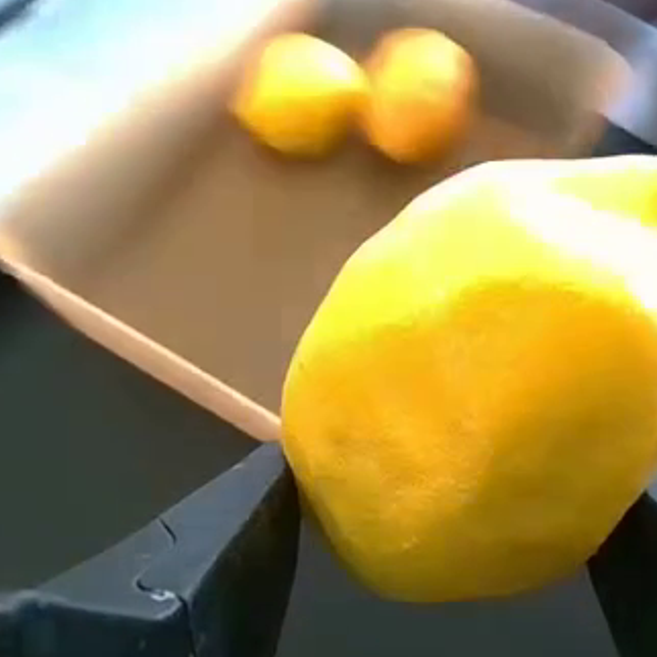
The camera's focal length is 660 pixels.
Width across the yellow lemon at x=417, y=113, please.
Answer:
Maybe 5.5 cm.
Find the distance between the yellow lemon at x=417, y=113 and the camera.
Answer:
The yellow lemon at x=417, y=113 sits about 33.9 cm away.
